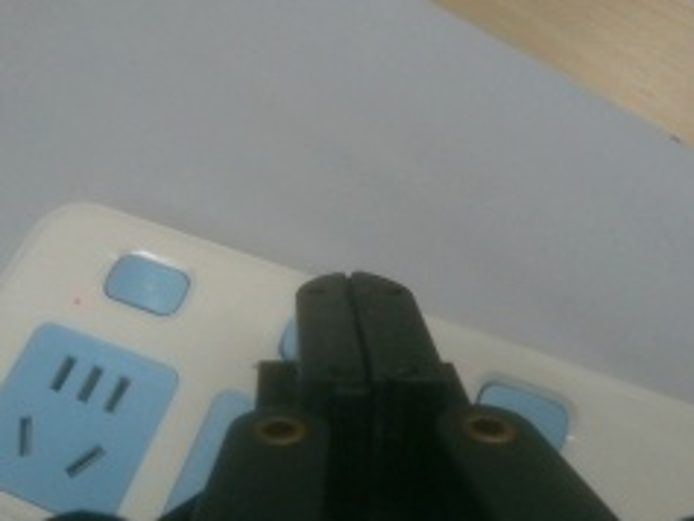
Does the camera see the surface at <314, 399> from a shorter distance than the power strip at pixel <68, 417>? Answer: yes
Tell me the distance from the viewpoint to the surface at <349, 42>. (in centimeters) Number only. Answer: 22.4
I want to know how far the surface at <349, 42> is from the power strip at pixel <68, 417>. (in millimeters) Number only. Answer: 158
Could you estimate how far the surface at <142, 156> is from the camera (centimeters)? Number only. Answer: 19.2
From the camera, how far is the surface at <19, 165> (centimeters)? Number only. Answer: 18.7
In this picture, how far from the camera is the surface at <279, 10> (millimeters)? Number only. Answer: 229
